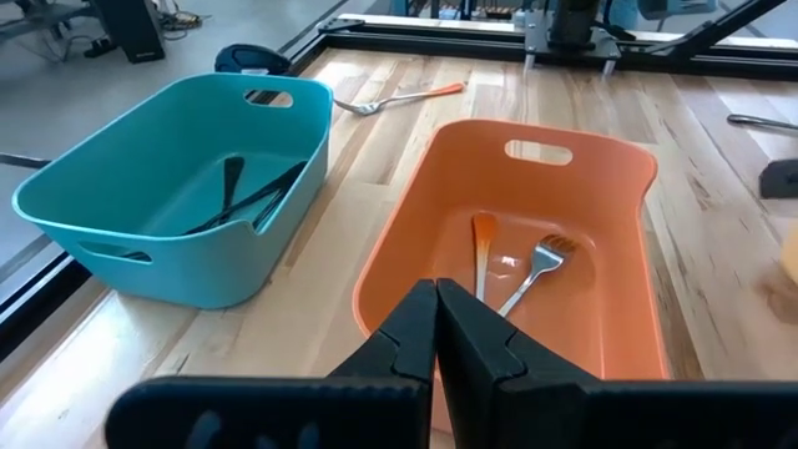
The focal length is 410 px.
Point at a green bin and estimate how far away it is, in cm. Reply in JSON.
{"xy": [75, 198], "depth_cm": 26.8}
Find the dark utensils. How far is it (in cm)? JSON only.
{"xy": [233, 172], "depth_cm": 38.0}
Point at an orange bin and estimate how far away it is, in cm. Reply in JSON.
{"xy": [418, 225], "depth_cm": 26.0}
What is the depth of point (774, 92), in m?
0.509
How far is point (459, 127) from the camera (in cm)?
29.2
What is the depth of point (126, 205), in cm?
30.7
